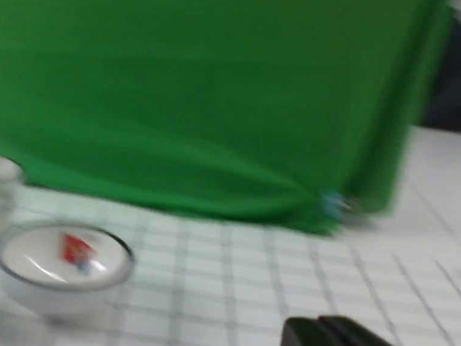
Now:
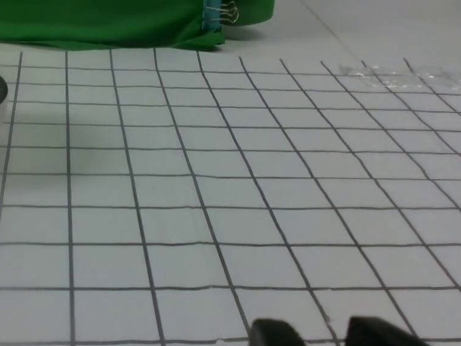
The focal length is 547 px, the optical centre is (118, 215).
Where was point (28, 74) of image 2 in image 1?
[145, 239]
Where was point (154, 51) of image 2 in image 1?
[264, 228]
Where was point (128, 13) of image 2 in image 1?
[244, 192]
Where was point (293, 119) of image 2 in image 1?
[404, 316]
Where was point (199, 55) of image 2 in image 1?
[309, 238]
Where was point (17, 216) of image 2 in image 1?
out of view
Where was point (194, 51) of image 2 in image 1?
[304, 232]
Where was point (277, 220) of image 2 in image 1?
out of view
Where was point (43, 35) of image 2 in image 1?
[164, 202]
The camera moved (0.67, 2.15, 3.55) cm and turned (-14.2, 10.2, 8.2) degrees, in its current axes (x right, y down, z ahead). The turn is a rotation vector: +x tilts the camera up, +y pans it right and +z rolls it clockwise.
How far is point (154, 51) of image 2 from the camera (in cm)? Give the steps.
Match in image 1: (264, 228)
Lens distortion: small
With the camera's turn undone = (264, 228) rotated by (14.2, -10.2, -8.2) degrees = (157, 78)
Parallax in y = 78 - 51 = 27 px
Pixels from centre = 78 - 215 = -137 px
Depth = (focal length * move down - pixels from centre * move ahead) / parallax = (547 * 2.15 - (-137) * 3.55) / 27 = (1176.05 - (-486.35)) / 27 = 1662.4 / 27 = 61.6 cm
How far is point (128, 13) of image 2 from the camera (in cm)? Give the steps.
Match in image 1: (244, 192)
Lens distortion: small
With the camera's turn undone = (244, 192) rotated by (14.2, -10.2, -8.2) degrees = (133, 43)
Parallax in y = 43 - 13 = 30 px
Pixels from centre = 43 - 215 = -172 px
Depth = (focal length * move down - pixels from centre * move ahead) / parallax = (547 * 2.15 - (-172) * 3.55) / 30 = (1176.05 - (-610.6)) / 30 = 1786.65 / 30 = 59.6 cm
